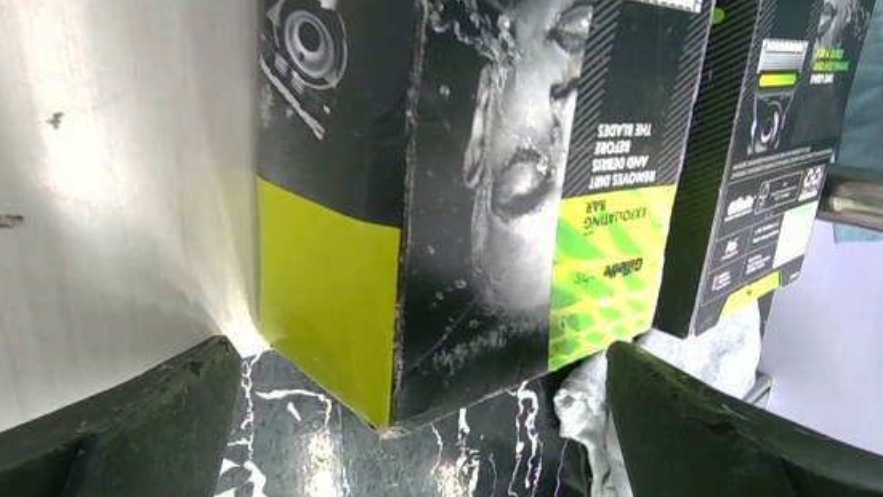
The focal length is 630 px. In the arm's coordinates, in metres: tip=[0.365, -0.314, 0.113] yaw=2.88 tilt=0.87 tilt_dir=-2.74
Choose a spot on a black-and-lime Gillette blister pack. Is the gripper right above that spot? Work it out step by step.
Black-and-lime Gillette blister pack: pixel (484, 47)
Spot straight below the gripper: (427, 354)
Offset right in the picture ≈ -0.002 m
Offset up in the picture ≈ 0.070 m
Picture right, in the arm's axes = (cos(yaw), sin(yaw)) = (cos(2.88), sin(2.88)) = (-0.966, 0.259)
Picture up, in the arm's axes = (-sin(yaw), cos(yaw)) = (-0.259, -0.966)
Move = offset right × picture right + offset up × picture up = -0.002 × (-0.966, 0.259) + 0.070 × (-0.259, -0.966) = (-0.016, -0.068) m
New position = tip + move = (0.365, -0.314) + (-0.016, -0.068) = (0.349, -0.382) m
Distance to move = √((-0.016)² + (-0.068)²) = 0.070 m
Lined up (within 0.02 m)? 0.070 ≥ 0.02, so no
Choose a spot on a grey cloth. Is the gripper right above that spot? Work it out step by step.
Grey cloth: pixel (723, 356)
Spot straight below the gripper: (427, 354)
Offset right in the picture ≈ 0.373 m
Offset up in the picture ≈ -0.165 m
Picture right, in the arm's axes = (cos(yaw), sin(yaw)) = (cos(2.88), sin(2.88)) = (-0.966, 0.259)
Picture up, in the arm's axes = (-sin(yaw), cos(yaw)) = (-0.259, -0.966)
Move = offset right × picture right + offset up × picture up = 0.373 × (-0.966, 0.259) + (-0.165) × (-0.259, -0.966) = (-0.318, 0.256) m
New position = tip + move = (0.365, -0.314) + (-0.318, 0.256) = (0.047, -0.058) m
Distance to move = √((-0.318)² + 0.256²) = 0.408 m
Lined up (within 0.02 m)? 0.408 ≥ 0.02, so no
